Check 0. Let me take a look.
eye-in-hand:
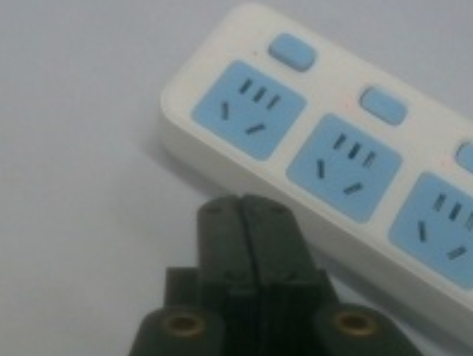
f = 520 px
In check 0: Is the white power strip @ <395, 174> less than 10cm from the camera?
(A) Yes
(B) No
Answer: (B) No
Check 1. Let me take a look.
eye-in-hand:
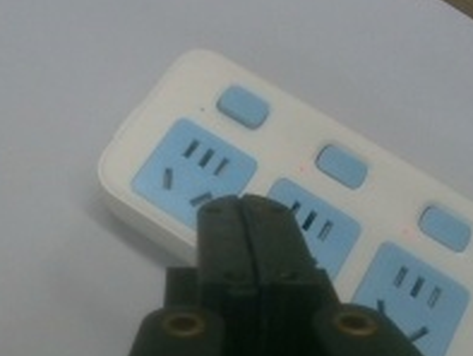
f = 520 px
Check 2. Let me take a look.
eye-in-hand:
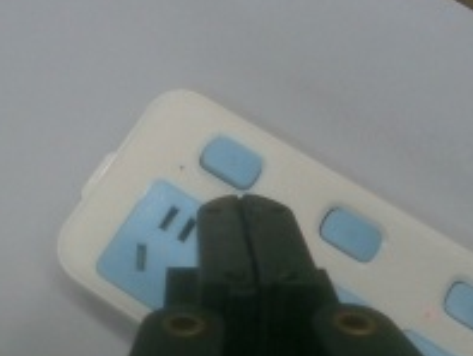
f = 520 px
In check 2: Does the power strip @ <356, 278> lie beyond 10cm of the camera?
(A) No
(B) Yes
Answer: (B) Yes
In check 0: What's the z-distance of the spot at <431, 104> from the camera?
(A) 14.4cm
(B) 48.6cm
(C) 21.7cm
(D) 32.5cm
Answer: (C) 21.7cm
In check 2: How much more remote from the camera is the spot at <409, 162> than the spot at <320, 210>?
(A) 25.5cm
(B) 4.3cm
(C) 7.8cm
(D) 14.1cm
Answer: (B) 4.3cm
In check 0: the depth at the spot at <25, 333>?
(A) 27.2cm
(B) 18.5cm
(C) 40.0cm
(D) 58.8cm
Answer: (B) 18.5cm
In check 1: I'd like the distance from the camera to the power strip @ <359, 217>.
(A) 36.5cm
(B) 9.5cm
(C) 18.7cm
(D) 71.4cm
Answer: (C) 18.7cm
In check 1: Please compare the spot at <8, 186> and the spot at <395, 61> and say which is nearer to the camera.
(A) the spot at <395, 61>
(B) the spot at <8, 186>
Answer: (B) the spot at <8, 186>
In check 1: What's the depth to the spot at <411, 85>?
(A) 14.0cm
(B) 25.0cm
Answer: (B) 25.0cm
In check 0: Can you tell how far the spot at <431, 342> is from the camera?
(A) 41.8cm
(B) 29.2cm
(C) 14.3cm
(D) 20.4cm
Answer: (D) 20.4cm
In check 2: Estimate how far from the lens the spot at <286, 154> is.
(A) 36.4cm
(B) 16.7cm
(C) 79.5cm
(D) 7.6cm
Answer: (B) 16.7cm
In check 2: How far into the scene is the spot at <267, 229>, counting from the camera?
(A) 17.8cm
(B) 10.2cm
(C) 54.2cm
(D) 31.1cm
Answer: (B) 10.2cm
